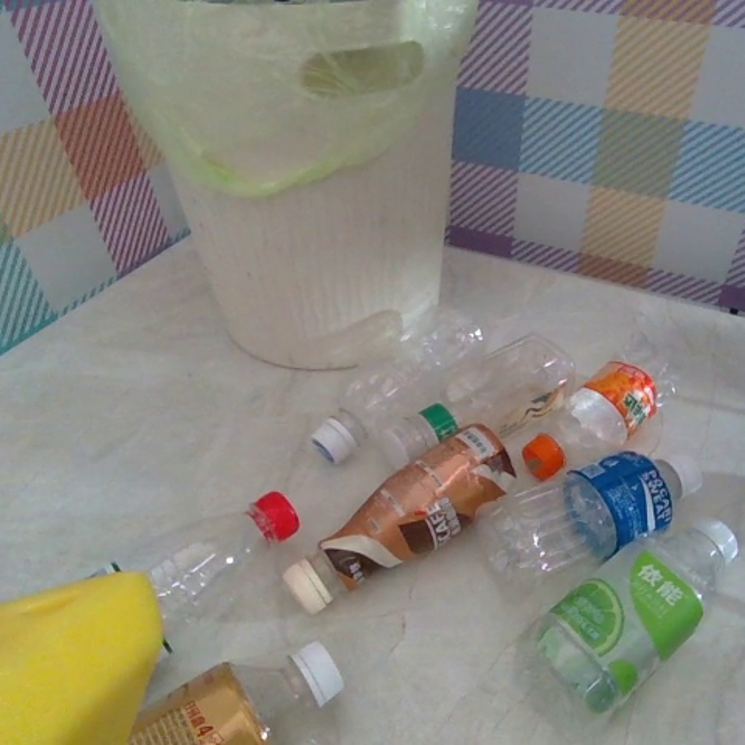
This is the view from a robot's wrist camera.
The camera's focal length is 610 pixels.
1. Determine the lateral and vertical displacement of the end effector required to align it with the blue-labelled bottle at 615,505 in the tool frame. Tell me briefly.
Move 98 millimeters right and 169 millimeters down.
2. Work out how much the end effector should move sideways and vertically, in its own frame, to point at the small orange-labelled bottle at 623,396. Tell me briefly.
Move the gripper 126 millimeters right and 147 millimeters down.
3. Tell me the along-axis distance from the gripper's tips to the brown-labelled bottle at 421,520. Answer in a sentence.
The fingertips would come level with the brown-labelled bottle at 421,520 after a forward move of 237 millimeters.
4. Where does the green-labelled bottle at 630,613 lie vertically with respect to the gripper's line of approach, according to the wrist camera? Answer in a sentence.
Aligning the fingers with the green-labelled bottle at 630,613, as seen in the wrist camera, takes a vertical move of 188 millimeters down.
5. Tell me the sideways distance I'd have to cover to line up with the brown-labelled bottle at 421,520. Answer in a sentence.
Taken left-right from the claw, the brown-labelled bottle at 421,520 is located 24 millimeters left.
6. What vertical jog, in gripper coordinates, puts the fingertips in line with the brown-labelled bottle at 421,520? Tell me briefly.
Move the gripper 179 millimeters down.
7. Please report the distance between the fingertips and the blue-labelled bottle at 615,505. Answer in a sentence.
From the end effector fingertips to the blue-labelled bottle at 615,505 it is 309 millimeters.
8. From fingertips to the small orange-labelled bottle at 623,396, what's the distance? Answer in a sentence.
The Euclidean distance from the gripper fingertips to the small orange-labelled bottle at 623,396 is 394 millimeters.
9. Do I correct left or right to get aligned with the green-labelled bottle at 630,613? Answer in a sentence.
For alignment with the green-labelled bottle at 630,613, the direction of travel is right.
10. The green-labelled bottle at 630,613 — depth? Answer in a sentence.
From the look of it, the green-labelled bottle at 630,613 is 329 millimeters from the camera.
